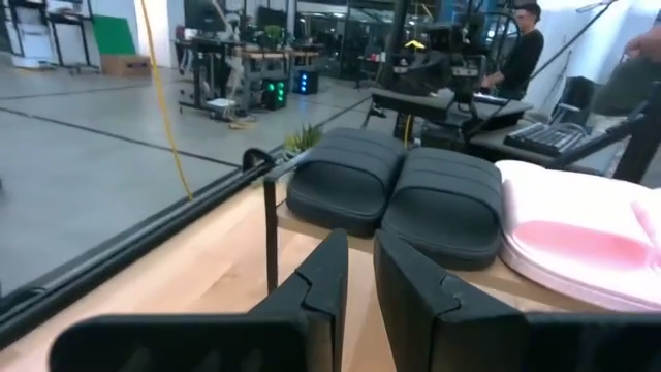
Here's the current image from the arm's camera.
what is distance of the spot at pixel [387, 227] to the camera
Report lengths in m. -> Roughly 0.262 metres from the viewpoint.
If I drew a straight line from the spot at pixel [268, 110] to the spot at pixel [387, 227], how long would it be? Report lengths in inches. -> ~196.5 inches
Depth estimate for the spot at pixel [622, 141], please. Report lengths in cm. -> It's 68.9 centimetres away.
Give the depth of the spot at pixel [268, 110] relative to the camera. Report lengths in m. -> I'd say 4.998 metres.
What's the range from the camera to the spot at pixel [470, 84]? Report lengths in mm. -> Depth: 579 millimetres.
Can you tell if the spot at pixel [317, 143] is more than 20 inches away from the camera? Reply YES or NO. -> NO
